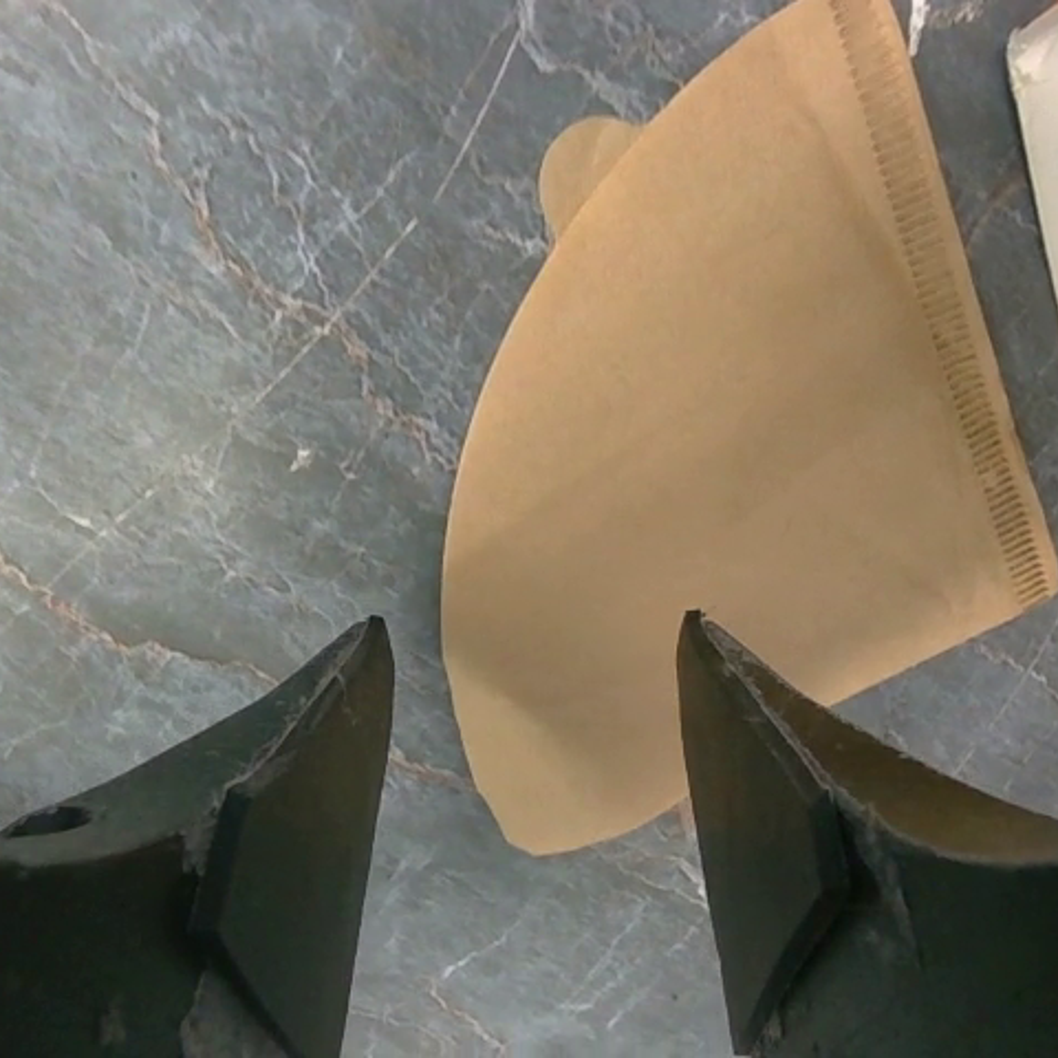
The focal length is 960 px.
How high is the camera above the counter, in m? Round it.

The camera is at 0.15 meters.

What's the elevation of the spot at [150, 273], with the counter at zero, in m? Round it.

Its height is 0.00 meters.

